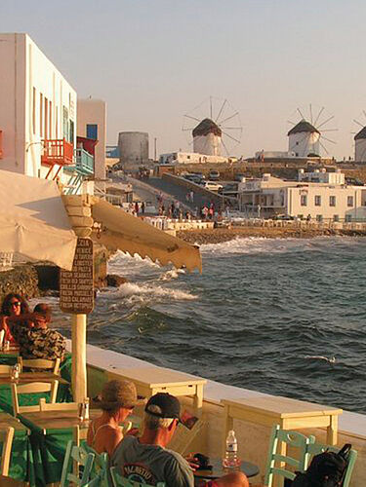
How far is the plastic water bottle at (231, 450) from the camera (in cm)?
513.7
